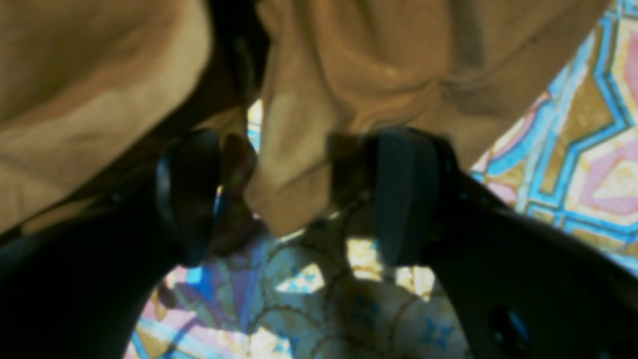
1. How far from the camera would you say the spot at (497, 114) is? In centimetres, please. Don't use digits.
eleven centimetres
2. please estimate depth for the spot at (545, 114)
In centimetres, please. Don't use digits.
twelve centimetres
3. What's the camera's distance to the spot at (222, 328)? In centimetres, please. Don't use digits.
fourteen centimetres
